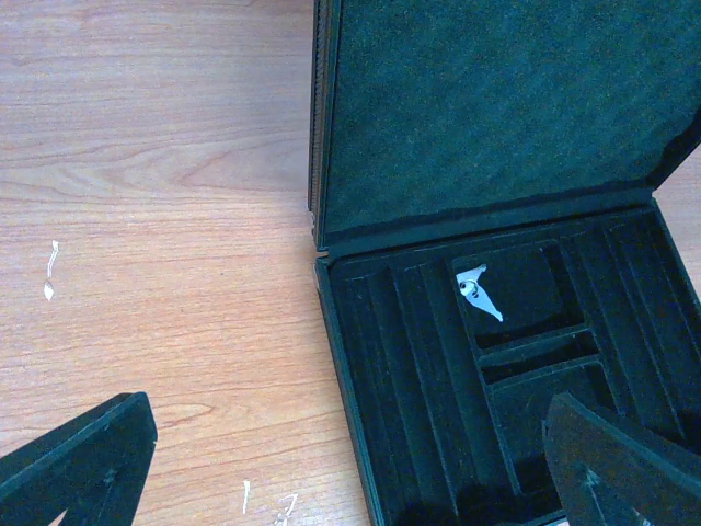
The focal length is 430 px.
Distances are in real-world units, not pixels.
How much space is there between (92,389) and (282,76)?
27.8cm

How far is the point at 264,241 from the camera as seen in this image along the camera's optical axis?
32.0 cm

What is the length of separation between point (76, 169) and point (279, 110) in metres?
0.159

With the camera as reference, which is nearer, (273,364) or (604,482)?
(604,482)

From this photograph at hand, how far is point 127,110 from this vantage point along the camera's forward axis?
0.328 meters

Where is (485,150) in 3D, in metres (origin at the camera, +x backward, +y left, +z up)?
(-0.270, -0.088, 0.072)

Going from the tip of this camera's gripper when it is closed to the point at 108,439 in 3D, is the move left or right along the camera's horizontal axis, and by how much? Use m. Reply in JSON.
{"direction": "left", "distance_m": 0.044}

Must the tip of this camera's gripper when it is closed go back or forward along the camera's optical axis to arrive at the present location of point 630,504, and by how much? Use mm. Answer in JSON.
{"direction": "back", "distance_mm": 27}

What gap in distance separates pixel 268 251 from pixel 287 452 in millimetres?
140

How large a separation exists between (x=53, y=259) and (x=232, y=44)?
22.3cm

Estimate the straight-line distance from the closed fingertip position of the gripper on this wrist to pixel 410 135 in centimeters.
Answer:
18.2

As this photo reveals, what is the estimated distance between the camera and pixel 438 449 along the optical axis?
0.934 ft

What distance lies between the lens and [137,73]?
1.109 ft

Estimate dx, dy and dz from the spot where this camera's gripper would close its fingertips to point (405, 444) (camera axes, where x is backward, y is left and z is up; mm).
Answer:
(-197, -40, -88)

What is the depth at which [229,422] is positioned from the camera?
0.282m

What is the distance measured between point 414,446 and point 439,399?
37 mm

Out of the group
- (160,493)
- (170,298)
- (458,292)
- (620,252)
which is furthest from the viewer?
(620,252)

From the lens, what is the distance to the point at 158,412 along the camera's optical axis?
0.905 feet

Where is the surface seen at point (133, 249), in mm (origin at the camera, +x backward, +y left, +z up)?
(-301, 150, 11)

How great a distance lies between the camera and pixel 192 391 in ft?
0.928

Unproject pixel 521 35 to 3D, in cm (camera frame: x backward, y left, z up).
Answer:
(-20.5, -8.5, 11.1)

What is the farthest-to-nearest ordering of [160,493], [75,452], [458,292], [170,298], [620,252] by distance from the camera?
[620,252] → [458,292] → [170,298] → [160,493] → [75,452]

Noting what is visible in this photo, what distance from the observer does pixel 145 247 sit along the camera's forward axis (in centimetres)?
30.3

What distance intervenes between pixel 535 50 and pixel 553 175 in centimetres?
12.4

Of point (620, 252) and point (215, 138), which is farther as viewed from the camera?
point (620, 252)

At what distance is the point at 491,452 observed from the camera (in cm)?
29.6

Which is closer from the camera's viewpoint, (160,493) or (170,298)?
(160,493)
